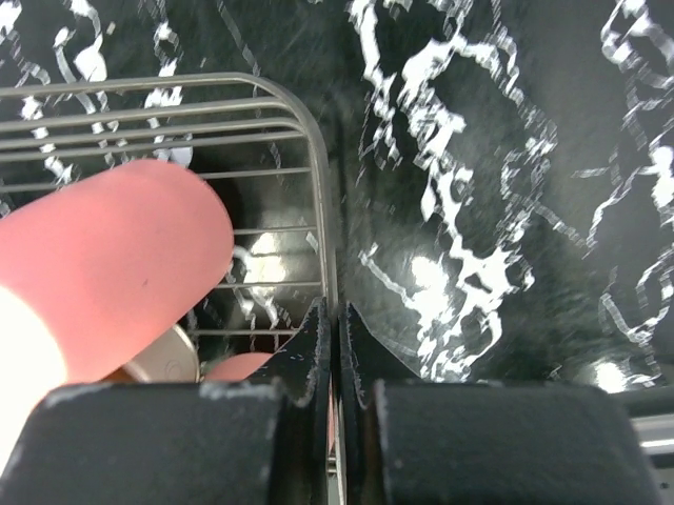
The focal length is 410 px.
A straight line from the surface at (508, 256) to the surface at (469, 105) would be 8cm long.
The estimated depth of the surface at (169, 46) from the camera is 21cm.
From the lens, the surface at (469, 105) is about 20cm away.
